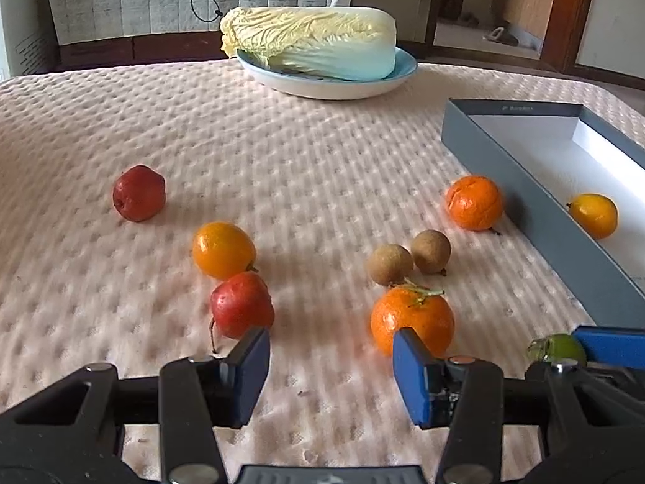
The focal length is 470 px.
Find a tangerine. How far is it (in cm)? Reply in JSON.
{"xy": [421, 310], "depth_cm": 20.7}
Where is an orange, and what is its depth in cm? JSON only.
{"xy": [473, 200], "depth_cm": 29.6}
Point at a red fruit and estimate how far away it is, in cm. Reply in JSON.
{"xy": [138, 192], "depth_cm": 27.5}
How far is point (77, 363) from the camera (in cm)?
19.5
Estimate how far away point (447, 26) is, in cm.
302.8
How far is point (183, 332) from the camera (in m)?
0.220
